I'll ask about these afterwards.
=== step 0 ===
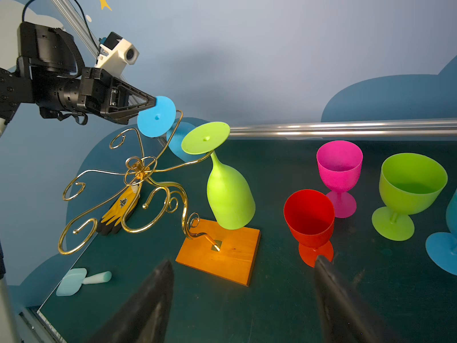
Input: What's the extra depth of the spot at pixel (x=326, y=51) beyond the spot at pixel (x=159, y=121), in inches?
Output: ~4.1 in
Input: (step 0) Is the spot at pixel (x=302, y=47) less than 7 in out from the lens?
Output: no
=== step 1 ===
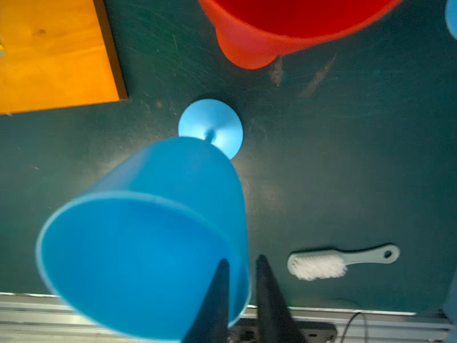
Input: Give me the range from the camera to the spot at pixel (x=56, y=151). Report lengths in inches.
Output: ~9.4 in
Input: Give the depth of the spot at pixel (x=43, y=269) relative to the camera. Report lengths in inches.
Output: ~3.7 in
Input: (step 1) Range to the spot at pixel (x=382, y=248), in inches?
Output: ~11.1 in
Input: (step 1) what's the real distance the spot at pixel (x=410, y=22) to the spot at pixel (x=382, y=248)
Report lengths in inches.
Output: ~10.9 in
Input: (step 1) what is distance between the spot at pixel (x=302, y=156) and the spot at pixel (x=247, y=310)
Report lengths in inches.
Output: ~10.7 in
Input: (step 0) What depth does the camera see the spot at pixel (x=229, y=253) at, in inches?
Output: ~19.8 in
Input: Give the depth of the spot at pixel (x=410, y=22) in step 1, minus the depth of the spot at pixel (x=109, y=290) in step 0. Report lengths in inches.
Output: -16.4 in
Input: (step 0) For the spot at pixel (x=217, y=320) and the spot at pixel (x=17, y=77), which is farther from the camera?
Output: the spot at pixel (x=217, y=320)
